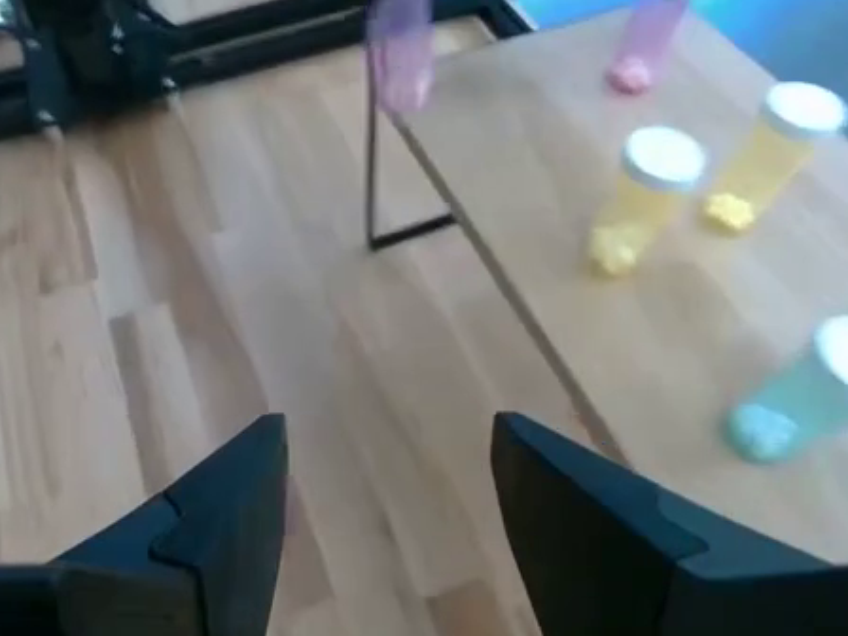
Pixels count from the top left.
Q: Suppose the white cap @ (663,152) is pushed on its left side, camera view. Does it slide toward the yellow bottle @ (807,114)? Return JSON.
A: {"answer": "yes"}
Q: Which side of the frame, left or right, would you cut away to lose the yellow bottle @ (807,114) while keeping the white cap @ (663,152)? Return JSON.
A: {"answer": "right"}
